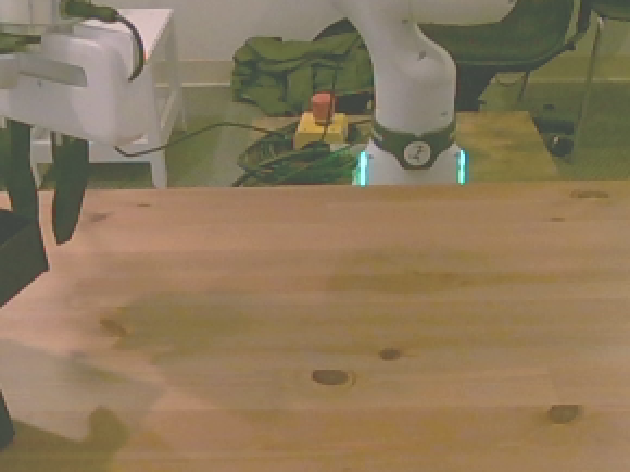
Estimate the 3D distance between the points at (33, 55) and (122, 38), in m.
0.08
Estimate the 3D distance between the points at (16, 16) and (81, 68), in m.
0.06
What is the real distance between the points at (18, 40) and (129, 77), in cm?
8.7
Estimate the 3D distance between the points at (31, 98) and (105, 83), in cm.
7.9
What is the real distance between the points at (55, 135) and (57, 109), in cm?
2.7
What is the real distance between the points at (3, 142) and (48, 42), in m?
0.11
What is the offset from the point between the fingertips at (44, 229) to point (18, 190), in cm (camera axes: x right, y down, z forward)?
-1.9, -3.2, -0.6
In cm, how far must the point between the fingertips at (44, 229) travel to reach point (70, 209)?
4.3
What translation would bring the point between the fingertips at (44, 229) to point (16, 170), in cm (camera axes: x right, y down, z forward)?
-1.9, -4.7, -1.4
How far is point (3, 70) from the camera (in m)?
0.64
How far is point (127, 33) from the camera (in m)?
0.58
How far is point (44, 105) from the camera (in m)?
0.63
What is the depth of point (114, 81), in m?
0.58
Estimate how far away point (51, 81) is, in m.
0.61
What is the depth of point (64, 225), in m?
0.67
